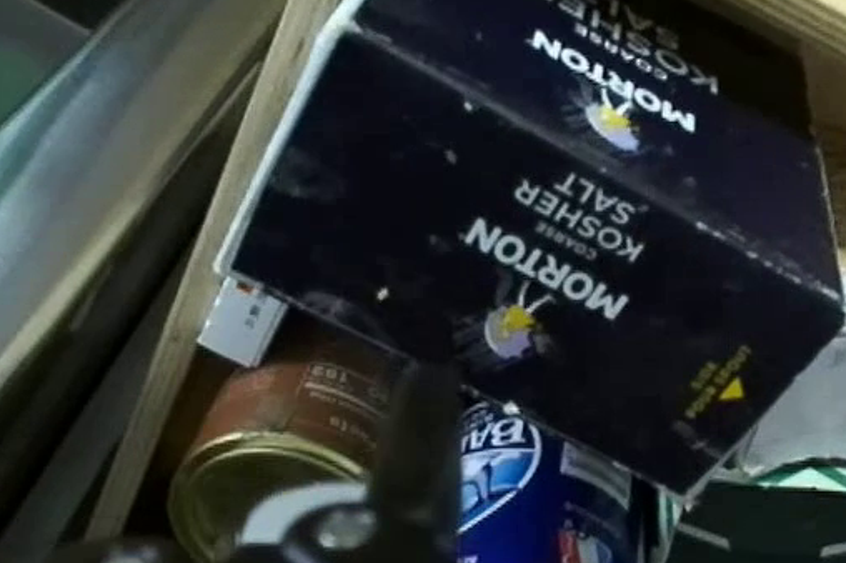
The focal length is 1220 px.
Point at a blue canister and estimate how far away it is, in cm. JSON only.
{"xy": [545, 543], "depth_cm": 35.6}
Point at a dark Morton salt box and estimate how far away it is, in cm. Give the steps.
Position in the image: (538, 210)
Edges: (310, 60), (842, 318)
Apparent size = √((842 − 310)² + (318 − 60)²) = 591 px
Actual size ≈ 13.1 cm
Depth = focal length × actual size / apparent size = 1220 × 13.1 / 591 = 27.0 cm
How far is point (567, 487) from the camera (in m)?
0.376
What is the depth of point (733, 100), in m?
0.341
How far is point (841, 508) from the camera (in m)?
0.416
